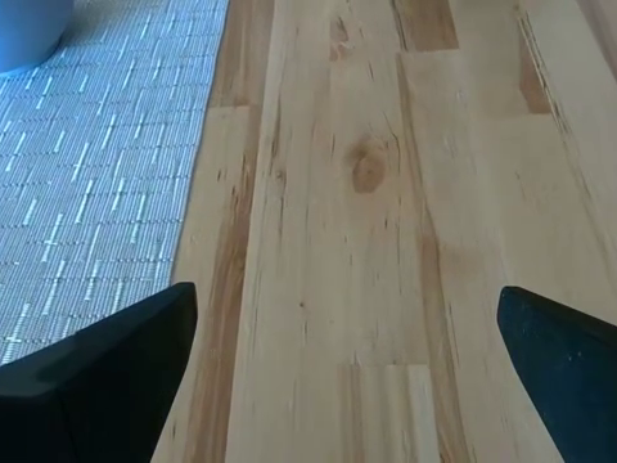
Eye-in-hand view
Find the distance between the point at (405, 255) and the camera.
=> approx. 8.5 inches
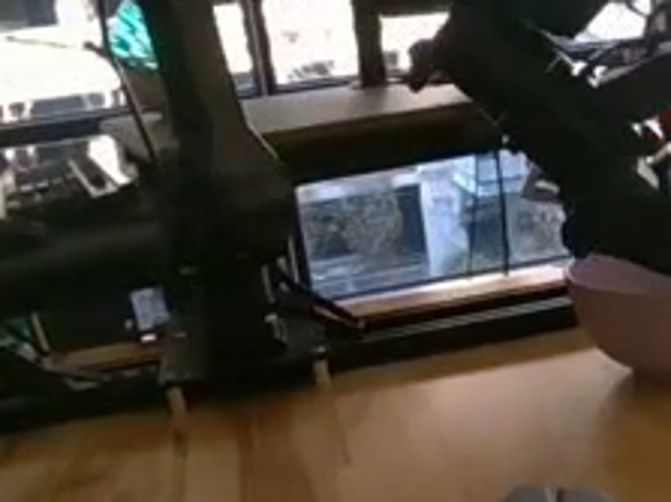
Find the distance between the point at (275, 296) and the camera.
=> approx. 31.3 inches
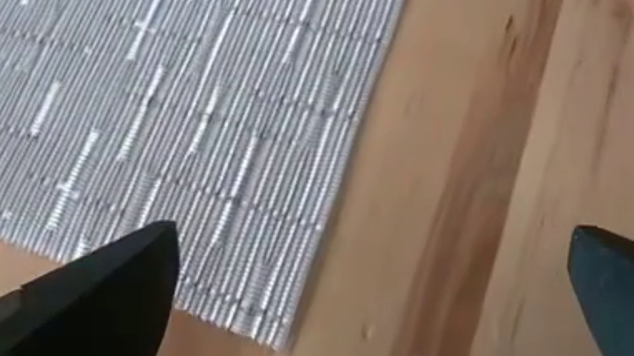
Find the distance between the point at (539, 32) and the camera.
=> approx. 5.7 inches
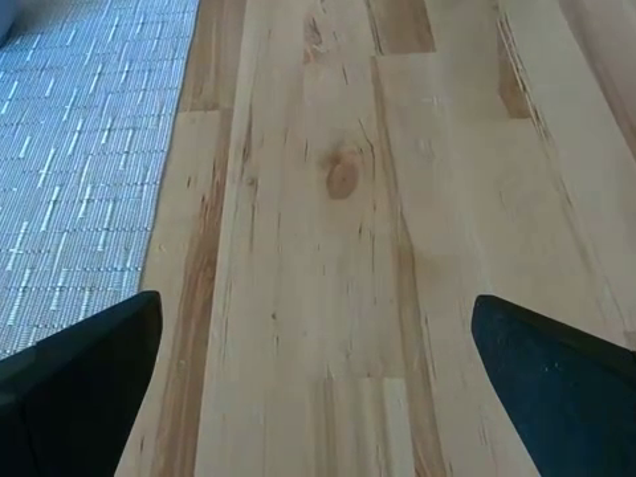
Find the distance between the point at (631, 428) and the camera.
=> approx. 2.7 inches
